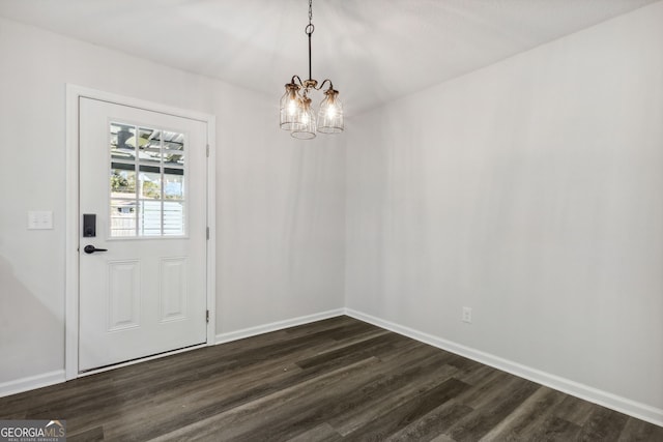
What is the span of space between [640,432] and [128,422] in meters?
2.87

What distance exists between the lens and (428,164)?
3.14 m

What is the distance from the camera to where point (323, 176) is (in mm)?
3789

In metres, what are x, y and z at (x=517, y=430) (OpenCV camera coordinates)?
(1.04, 1.17, 1.84)

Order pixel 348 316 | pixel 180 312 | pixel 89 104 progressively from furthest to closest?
pixel 348 316 → pixel 180 312 → pixel 89 104

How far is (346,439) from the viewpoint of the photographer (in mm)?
1734

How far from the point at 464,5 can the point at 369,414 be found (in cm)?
252

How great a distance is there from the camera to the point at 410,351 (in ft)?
9.54

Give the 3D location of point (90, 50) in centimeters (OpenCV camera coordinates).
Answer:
(-177, -125, 241)

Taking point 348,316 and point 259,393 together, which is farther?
point 348,316

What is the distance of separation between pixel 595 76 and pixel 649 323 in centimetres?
158

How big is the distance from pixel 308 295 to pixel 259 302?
1.97 feet

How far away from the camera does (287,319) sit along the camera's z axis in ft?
11.5

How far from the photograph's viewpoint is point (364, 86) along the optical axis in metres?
3.16

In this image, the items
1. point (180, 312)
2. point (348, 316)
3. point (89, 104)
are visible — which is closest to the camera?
point (89, 104)

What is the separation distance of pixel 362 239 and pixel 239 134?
69.5 inches

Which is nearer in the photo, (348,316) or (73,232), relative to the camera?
(73,232)

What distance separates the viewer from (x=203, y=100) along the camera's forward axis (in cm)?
294

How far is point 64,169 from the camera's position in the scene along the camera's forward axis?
2.31 metres

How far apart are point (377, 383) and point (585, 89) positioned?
2.44 metres

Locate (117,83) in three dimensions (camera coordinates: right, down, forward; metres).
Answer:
(-1.64, -1.05, 2.52)

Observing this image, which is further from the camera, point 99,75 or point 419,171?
point 419,171

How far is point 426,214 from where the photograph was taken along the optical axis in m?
3.16
